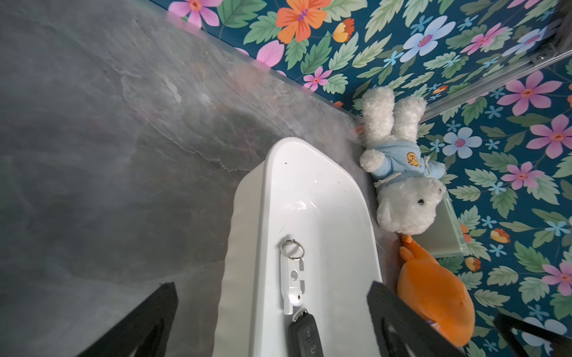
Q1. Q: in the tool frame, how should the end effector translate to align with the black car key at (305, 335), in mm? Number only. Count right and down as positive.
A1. [27, 115]

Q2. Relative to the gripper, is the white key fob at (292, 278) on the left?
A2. no

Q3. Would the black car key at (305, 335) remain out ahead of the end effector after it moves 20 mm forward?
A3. yes

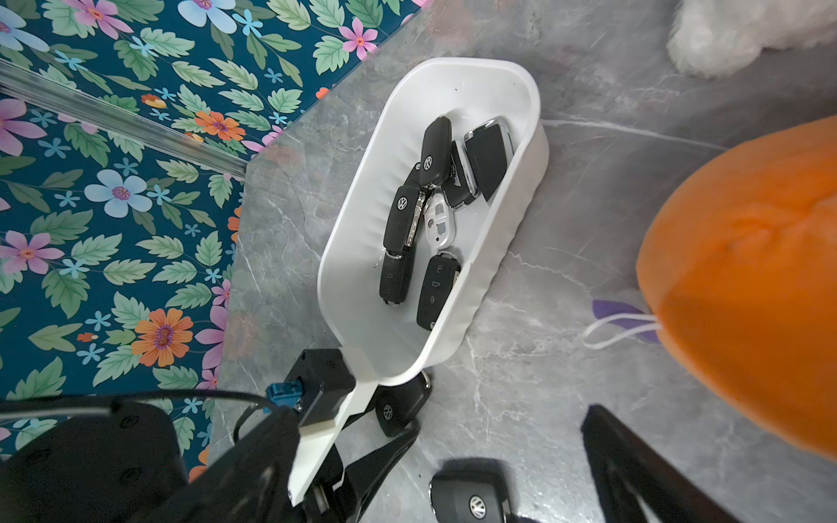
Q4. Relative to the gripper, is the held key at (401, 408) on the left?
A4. yes

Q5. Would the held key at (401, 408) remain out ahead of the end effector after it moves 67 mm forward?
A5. yes

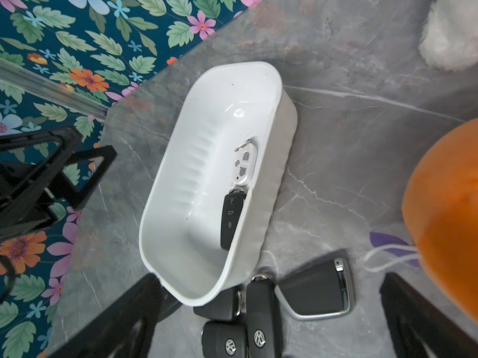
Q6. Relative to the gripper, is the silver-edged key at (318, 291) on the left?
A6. no

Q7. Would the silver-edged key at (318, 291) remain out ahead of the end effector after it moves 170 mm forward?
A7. no

